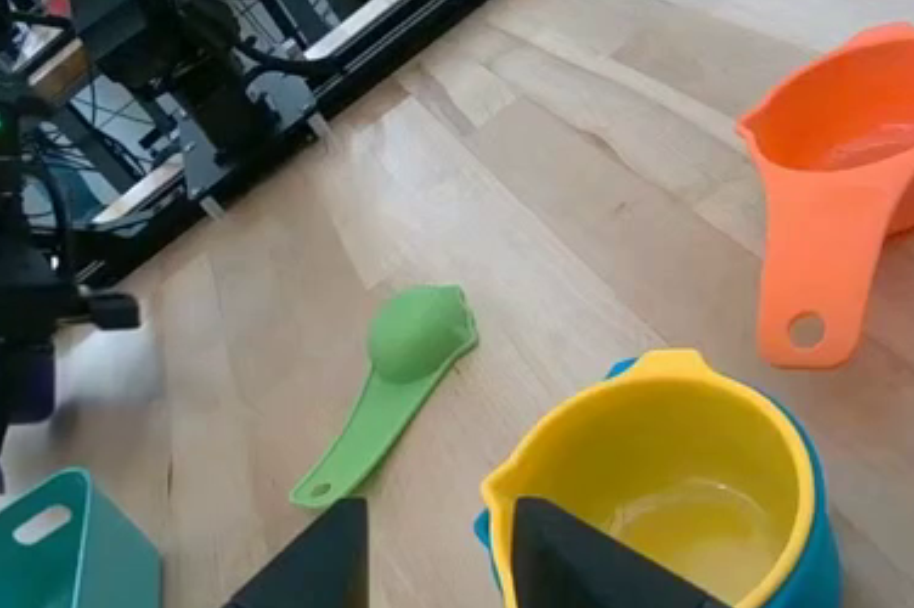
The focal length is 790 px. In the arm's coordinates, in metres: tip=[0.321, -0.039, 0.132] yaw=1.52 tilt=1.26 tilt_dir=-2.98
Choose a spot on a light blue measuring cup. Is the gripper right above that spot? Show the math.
Light blue measuring cup: pixel (800, 575)
Spot straight below the gripper: below the image
Gap right in the image: about 0.038 m
Gap up in the image: about 0.033 m
Image right, in the arm's axes = (cos(yaw), sin(yaw)) = (cos(1.52), sin(1.52)) = (0.051, 0.999)
Image up, in the arm's axes = (-sin(yaw), cos(yaw)) = (-0.999, 0.051)
Move = gap right * image right + gap up * image up = 0.038 * (0.051, 0.999) + 0.033 * (-0.999, 0.051) = (-0.031, 0.040) m
Target = tip + move = (0.321, -0.039) + (-0.031, 0.040) = (0.290, 0.001) m
Distance to move = sqrt((-0.031)^2 + 0.040^2) = 0.051 m
Lined up (within 0.02 m)? 0.051 >= 0.02, so no
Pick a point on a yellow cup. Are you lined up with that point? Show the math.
Yellow cup: pixel (672, 509)
Spot straight below the gripper: below the image
Gap right in the image: about 0.014 m
Gap up in the image: about 0.085 m
Image right, in the arm's axes = (cos(yaw), sin(yaw)) = (cos(1.52), sin(1.52)) = (0.051, 0.999)
Image up, in the arm's axes = (-sin(yaw), cos(yaw)) = (-0.999, 0.051)
Move = gap right * image right + gap up * image up = 0.014 * (0.051, 0.999) + 0.085 * (-0.999, 0.051) = (-0.084, 0.018) m
Target = tip + move = (0.321, -0.039) + (-0.084, 0.018) = (0.237, -0.021) m
Distance to move = sqrt((-0.084)^2 + 0.018^2) = 0.086 m
Lined up (within 0.02 m)? 0.086 >= 0.02, so no
